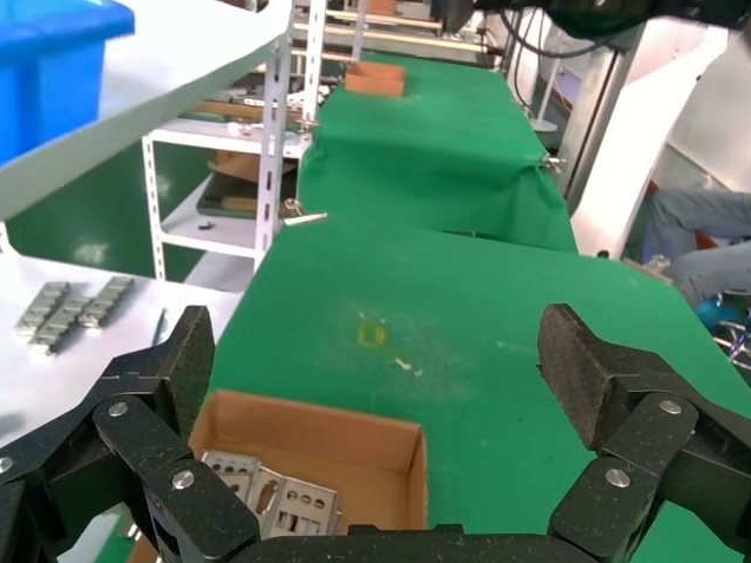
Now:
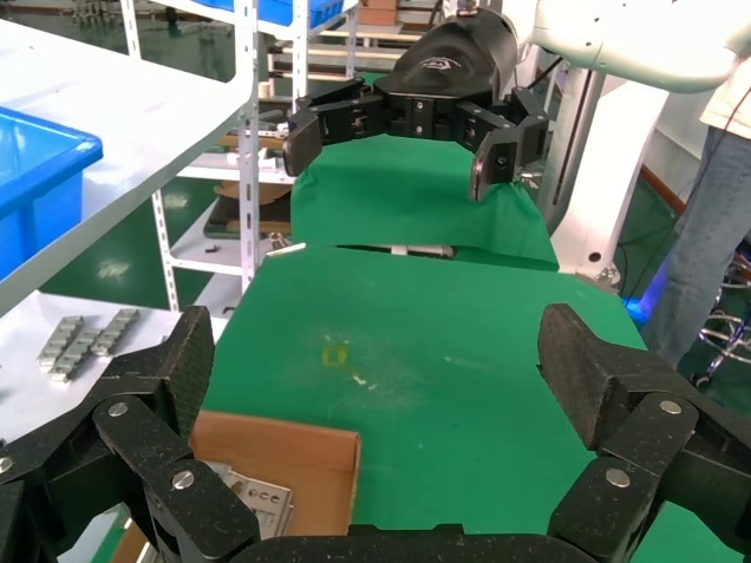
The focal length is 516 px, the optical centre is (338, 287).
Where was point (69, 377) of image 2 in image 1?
[52, 349]
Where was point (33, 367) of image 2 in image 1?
[10, 336]
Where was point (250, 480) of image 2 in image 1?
[288, 479]
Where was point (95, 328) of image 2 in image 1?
[83, 296]
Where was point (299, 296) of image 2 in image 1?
[325, 268]
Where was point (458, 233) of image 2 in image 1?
[477, 218]
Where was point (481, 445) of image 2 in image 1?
[552, 444]
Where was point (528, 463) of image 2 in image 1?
hidden
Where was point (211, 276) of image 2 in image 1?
[203, 255]
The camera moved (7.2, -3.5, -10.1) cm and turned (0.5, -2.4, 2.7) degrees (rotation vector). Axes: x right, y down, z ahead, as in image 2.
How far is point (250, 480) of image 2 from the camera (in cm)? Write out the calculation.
Match in image 1: (288, 479)
Lens distortion: small
Without the rotation = (288, 479) rotated by (-0.5, 2.4, -2.7) degrees = (319, 485)
Disparity in x = 319 − 250 = 69 px
Pixels from centre = 319 − 338 = -19 px
Depth = (focal length × move right − pixels from centre × move ahead) / disparity = (516 × 7.2 − (-19) × (-10.1)) / 69 = (3715.2 − 191.9) / 69 = 3523.3 / 69 = 51.1 cm
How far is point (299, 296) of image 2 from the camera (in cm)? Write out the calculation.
Match in image 1: (325, 268)
Lens distortion: small
Without the rotation = (325, 268) rotated by (-0.5, 2.4, -2.7) degrees = (346, 273)
Disparity in x = 346 − 299 = 47 px
Pixels from centre = 346 − 338 = 8 px
Depth = (focal length × move right − pixels from centre × move ahead) / disparity = (516 × 7.2 − 8 × (-10.1)) / 47 = (3715.2 − (-80.8)) / 47 = 3796 / 47 = 80.8 cm
